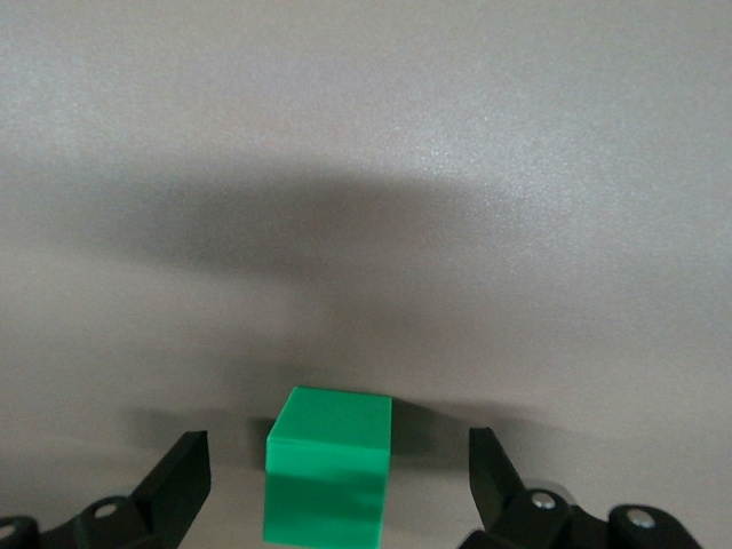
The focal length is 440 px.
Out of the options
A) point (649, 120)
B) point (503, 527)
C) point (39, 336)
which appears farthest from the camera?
point (39, 336)

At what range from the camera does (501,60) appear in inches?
5.10

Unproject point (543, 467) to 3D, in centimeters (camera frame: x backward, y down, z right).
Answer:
(-15.3, 6.7, 6.1)

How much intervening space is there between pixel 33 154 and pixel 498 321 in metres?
0.162

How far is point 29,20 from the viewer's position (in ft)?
0.447

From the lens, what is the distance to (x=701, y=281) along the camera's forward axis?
0.138 m

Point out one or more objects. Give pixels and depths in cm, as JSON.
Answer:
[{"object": "green cube", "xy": [328, 478], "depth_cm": 12.4}]

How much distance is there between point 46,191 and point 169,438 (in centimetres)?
9.5

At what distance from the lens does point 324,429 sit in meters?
0.131

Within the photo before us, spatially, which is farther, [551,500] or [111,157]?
[111,157]

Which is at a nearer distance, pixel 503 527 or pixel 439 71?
pixel 503 527

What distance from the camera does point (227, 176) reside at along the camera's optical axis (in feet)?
0.464

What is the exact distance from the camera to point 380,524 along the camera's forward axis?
12.6cm

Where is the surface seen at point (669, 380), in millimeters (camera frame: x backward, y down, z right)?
(-145, 34, 99)

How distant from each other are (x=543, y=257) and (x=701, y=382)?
0.068 m

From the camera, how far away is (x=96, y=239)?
0.148 m

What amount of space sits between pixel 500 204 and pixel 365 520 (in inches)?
4.02

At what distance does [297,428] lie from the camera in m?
0.130
